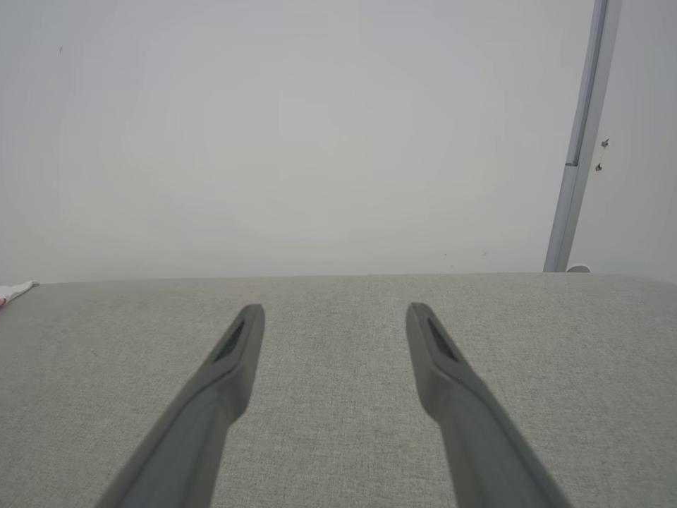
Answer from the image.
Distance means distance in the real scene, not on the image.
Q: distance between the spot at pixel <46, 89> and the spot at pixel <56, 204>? approx. 209 mm
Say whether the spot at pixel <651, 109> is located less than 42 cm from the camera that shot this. no
